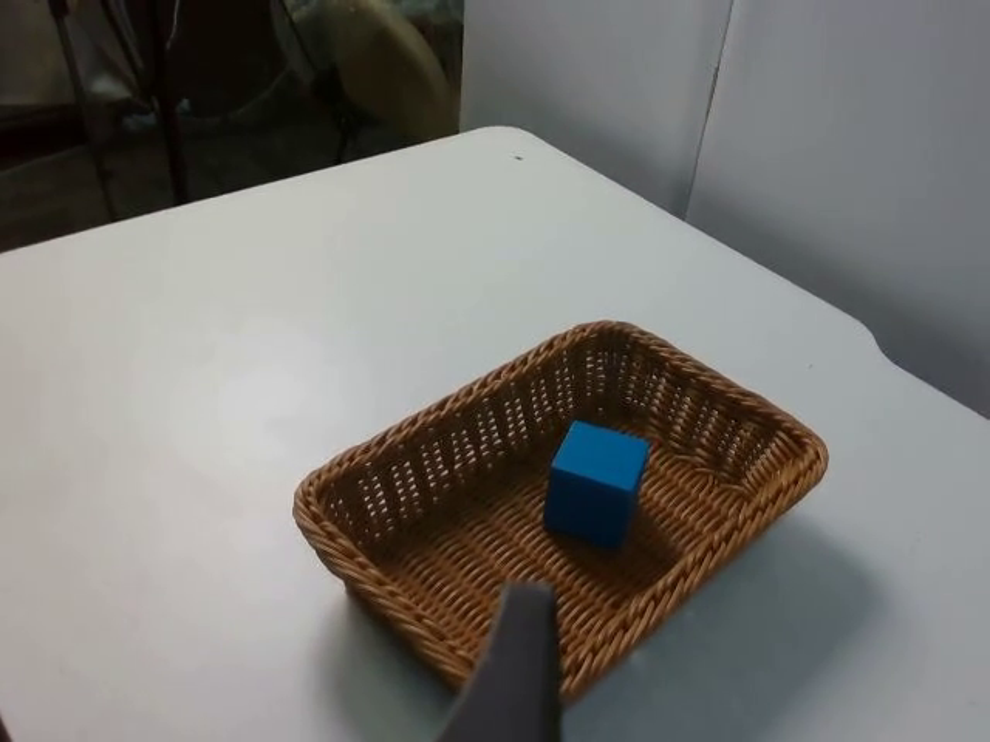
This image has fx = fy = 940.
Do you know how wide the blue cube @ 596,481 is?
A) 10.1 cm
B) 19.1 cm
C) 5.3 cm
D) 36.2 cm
C)

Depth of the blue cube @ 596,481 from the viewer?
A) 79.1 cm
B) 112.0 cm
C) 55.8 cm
C)

